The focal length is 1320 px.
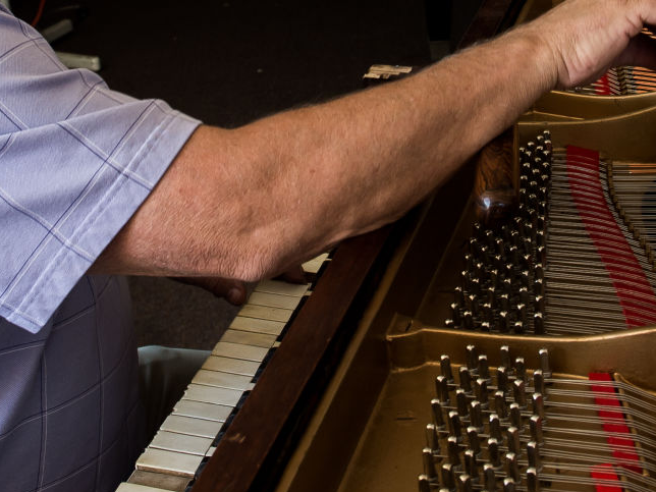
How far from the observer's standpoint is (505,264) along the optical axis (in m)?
1.34

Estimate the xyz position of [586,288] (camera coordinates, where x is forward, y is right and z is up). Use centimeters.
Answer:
(136, 27, -5)

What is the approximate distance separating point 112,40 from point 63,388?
3.77 metres

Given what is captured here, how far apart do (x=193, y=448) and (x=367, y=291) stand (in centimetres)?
20

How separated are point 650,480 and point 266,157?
0.42 m

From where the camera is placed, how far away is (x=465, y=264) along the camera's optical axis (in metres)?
1.35

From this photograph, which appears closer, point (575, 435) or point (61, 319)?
point (575, 435)

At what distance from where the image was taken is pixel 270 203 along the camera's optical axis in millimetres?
1171

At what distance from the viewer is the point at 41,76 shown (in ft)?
3.82

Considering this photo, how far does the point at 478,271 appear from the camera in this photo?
1.32m

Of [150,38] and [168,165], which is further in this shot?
[150,38]

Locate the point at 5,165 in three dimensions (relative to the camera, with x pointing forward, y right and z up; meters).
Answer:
(1.14, -0.26, 0.07)

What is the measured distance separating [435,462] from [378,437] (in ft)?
0.26

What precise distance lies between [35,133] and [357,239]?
1.02 feet

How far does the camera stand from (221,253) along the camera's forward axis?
118 cm

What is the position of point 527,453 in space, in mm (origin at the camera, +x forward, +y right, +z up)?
(1073, 161, -167)

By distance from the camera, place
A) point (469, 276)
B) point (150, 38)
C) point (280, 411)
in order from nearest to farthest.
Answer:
point (280, 411), point (469, 276), point (150, 38)

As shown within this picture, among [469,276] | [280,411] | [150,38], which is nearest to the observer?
[280,411]

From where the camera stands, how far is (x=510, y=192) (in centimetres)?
143

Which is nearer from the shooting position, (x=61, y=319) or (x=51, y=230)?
(x=51, y=230)

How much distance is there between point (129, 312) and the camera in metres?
1.52

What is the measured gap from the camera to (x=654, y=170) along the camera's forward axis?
5.27ft

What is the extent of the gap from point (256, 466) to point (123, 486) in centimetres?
17
